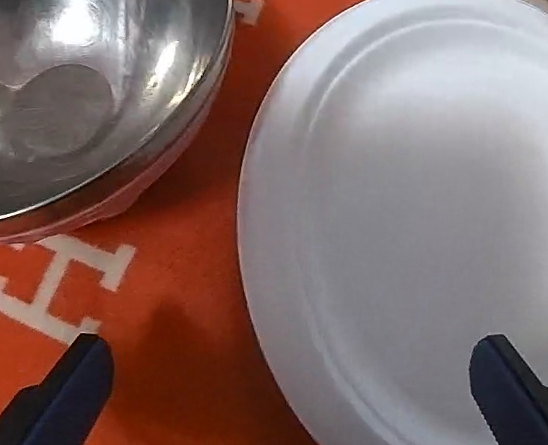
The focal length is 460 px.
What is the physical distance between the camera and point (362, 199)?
16.3 centimetres

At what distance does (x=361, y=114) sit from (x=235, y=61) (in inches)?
2.18

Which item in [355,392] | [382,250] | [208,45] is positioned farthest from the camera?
[382,250]

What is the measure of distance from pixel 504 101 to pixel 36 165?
190 millimetres

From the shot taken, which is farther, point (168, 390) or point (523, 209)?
point (523, 209)

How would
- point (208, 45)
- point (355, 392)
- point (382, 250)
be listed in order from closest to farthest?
point (208, 45)
point (355, 392)
point (382, 250)

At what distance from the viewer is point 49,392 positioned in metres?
0.080

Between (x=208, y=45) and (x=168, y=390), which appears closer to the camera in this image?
(x=208, y=45)

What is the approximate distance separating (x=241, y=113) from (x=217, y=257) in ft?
0.184

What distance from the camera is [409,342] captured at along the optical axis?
152mm

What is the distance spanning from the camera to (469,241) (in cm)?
16.5

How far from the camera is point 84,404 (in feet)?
0.296

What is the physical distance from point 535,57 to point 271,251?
0.162 m

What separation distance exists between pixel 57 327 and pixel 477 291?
15.1cm

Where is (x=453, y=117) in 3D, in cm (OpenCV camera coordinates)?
(7.4, -4.3, 17.7)

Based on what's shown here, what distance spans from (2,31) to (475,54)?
0.630 ft

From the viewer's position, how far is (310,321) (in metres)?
0.139

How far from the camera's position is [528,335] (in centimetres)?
15.7

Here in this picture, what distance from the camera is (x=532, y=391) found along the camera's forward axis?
0.079 meters

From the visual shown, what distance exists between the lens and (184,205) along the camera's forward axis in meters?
0.159

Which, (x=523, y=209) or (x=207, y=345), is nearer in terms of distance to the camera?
(x=207, y=345)

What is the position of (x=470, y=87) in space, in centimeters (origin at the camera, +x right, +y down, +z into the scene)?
(8.5, -5.8, 18.2)

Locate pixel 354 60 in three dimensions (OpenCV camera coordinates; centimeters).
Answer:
(3.1, -6.2, 16.7)
